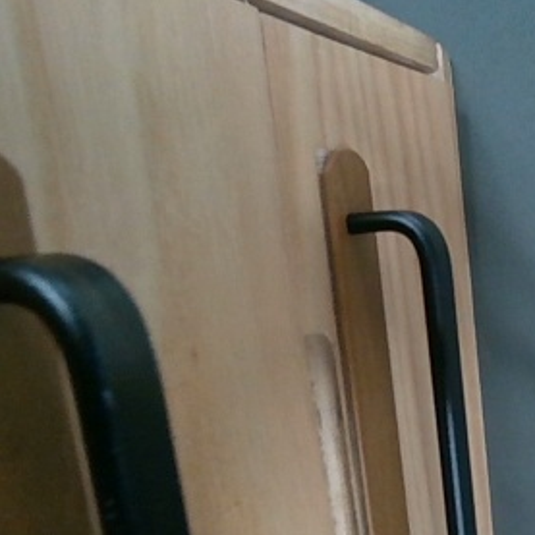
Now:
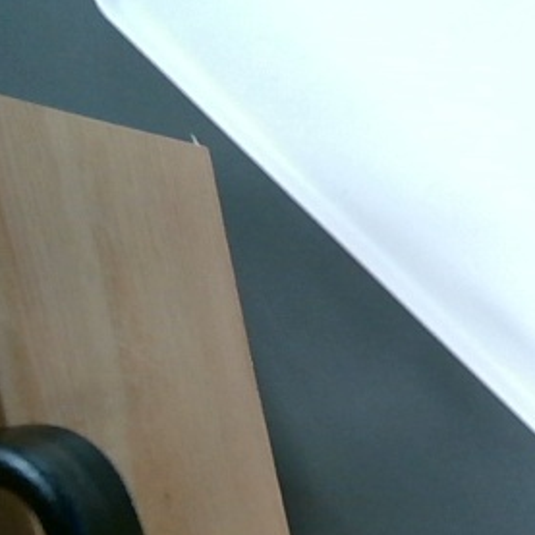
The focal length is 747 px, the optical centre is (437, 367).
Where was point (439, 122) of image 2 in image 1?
out of view
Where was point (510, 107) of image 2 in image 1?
out of view
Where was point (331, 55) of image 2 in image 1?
out of view
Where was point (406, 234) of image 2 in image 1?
out of view
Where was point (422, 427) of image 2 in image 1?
out of view
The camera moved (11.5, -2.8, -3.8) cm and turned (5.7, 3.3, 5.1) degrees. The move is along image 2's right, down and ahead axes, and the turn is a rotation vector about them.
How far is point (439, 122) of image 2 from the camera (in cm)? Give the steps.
Match in image 1: out of view, so can't triangulate
Depth by eye ≈ 35.4 cm
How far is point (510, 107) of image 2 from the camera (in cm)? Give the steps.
Match in image 1: out of view, so can't triangulate
Depth by eye ≈ 34.3 cm
